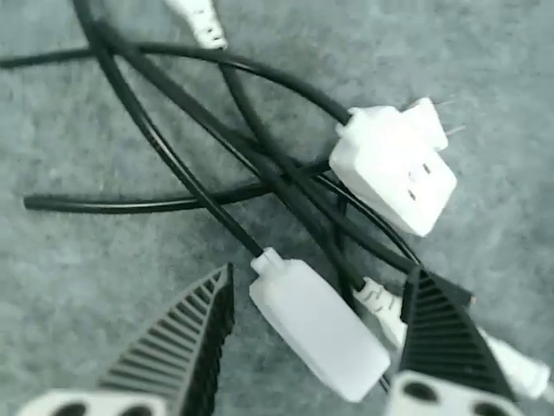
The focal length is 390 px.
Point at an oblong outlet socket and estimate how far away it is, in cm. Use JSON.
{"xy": [316, 326], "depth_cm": 12.3}
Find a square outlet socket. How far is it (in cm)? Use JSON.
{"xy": [394, 169], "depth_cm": 13.6}
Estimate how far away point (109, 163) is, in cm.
13.4
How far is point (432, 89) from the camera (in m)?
0.160
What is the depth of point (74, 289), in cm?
13.0
